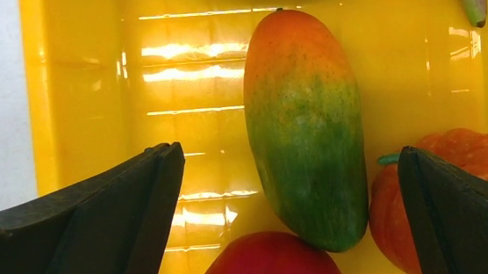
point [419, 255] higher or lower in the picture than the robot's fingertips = lower
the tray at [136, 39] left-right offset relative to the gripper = left 9.1 centimeters
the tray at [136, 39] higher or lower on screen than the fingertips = higher
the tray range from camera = 22.2 centimeters
